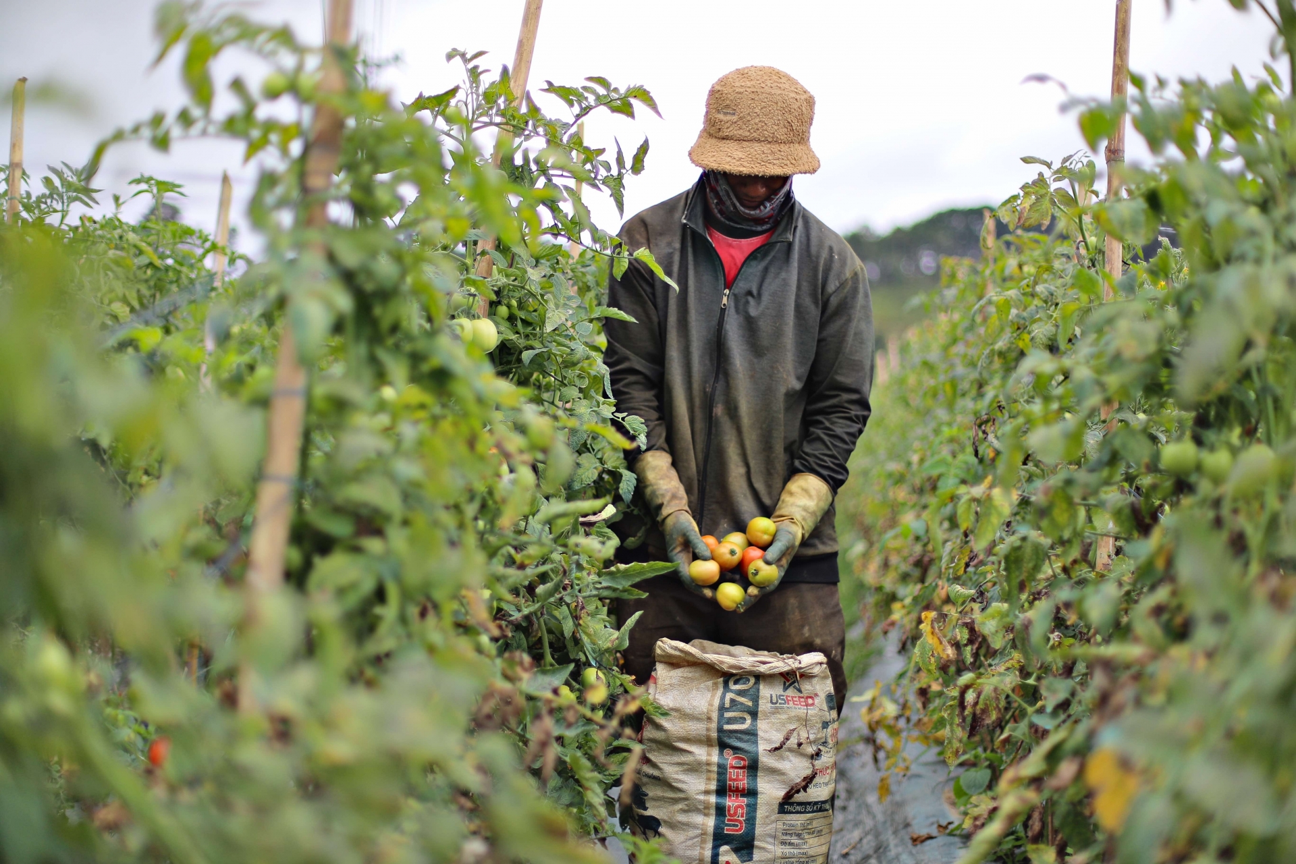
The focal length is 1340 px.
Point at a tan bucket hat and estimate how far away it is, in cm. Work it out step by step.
Position in the image: (757, 125)
Endpoints: (697, 136), (813, 115)
Size in the image = √((813 - 697)² + (136 - 115)²) = 118 px
Physical size ≈ 21.9 cm
Distance = focal length · physical size / size in the image = 1340 · 21.9 / 118 = 248.7 cm
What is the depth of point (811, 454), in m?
2.574
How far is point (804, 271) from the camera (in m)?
2.584
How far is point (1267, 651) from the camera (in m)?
1.281
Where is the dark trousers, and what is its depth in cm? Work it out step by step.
Position in the image: (746, 628)
Endpoints: (617, 618), (845, 628)
Size in the image = √((845 - 617)² + (628 - 618)²) = 228 px
Physical size ≈ 43.6 cm
Distance = focal length · physical size / size in the image = 1340 · 43.6 / 228 = 256.2 cm
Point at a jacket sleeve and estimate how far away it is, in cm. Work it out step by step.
Position in the image: (839, 381)
Endpoints: (828, 484), (857, 262)
Size in the image = √((857 - 828)² + (484 - 262)²) = 224 px
Physical size ≈ 43.6 cm
Distance = focal length · physical size / size in the image = 1340 · 43.6 / 224 = 260.8 cm
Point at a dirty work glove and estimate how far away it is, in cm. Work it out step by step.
Position in the image: (671, 514)
Endpoints: (648, 451), (704, 596)
Size in the image = √((704 - 648)² + (596 - 451)²) = 155 px
Physical size ≈ 28.7 cm
Distance = focal length · physical size / size in the image = 1340 · 28.7 / 155 = 248.1 cm
